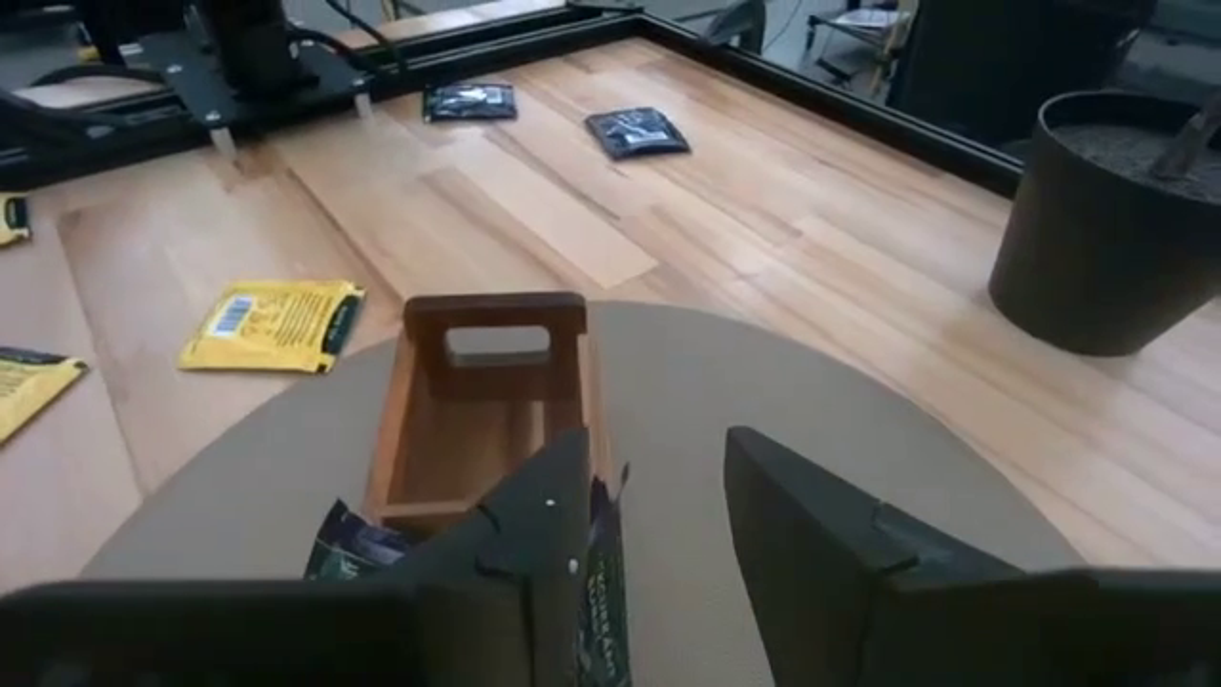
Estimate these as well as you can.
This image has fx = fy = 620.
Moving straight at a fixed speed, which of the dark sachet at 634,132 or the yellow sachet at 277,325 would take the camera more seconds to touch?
The dark sachet.
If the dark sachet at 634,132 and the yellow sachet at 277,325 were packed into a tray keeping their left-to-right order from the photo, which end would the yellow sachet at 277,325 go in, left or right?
Left.
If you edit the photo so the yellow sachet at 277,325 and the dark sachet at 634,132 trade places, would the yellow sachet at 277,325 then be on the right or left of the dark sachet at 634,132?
Right.
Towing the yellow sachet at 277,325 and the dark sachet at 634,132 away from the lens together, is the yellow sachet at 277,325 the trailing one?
Yes.
